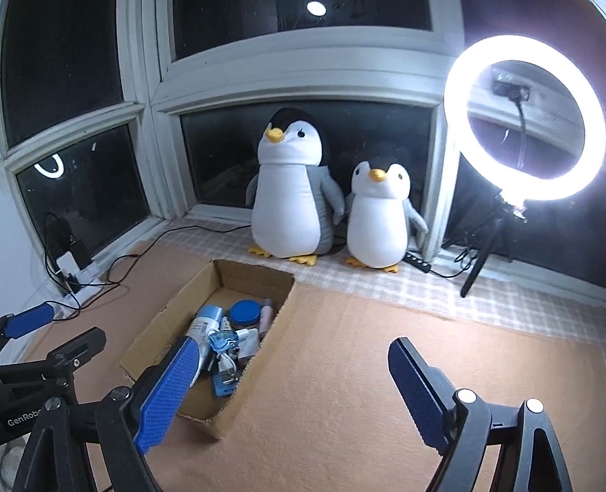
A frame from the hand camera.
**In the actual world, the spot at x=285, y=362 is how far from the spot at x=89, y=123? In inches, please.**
26.6in.

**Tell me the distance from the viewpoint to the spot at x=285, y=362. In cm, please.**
34.9cm.

